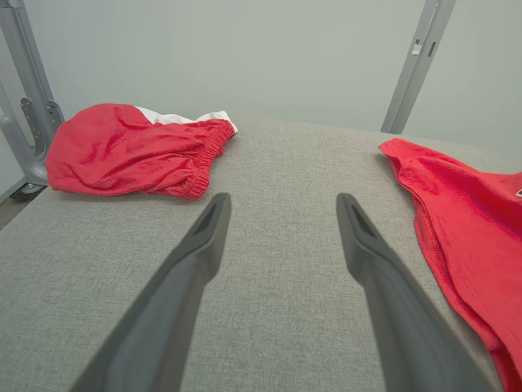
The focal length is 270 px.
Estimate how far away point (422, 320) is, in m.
0.061
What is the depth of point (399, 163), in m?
0.334
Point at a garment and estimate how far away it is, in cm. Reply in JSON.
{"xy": [167, 157], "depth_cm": 28.3}
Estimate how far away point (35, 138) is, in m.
0.731
